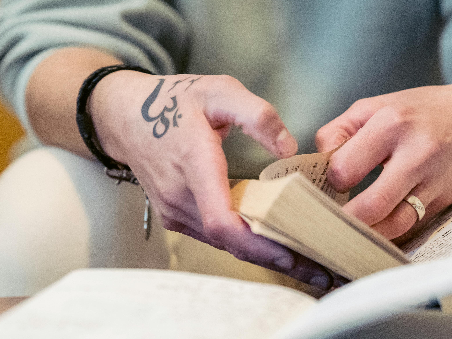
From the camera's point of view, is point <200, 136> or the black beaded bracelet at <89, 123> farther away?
the black beaded bracelet at <89, 123>

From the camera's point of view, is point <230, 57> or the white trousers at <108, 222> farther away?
point <230, 57>

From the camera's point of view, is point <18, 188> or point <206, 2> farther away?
point <206, 2>

